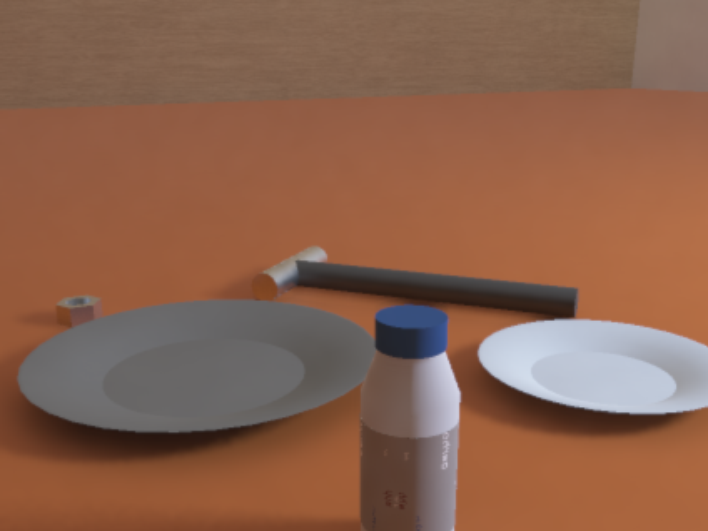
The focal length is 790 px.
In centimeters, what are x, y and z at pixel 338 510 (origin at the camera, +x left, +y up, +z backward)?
(0.8, -12.0, -38.1)

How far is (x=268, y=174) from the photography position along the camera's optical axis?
1462 millimetres

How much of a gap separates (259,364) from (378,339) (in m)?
0.25

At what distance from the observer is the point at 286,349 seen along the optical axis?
0.58 m

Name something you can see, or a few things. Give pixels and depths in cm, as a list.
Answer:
- bottle [409,443]: 31.6 cm
- hammer [413,286]: 69.8 cm
- nut [79,309]: 64.1 cm
- plate [608,366]: 54.9 cm

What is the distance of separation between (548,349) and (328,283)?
23.1 centimetres

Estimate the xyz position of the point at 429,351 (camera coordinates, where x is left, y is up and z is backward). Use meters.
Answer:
(-0.030, -0.034, -0.314)

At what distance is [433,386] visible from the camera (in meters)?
0.32

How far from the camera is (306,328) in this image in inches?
23.67

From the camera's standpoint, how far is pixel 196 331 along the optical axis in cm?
61.0

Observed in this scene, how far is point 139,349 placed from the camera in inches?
22.80

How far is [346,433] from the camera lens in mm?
460

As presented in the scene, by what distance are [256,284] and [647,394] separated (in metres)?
0.35

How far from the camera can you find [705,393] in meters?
0.48
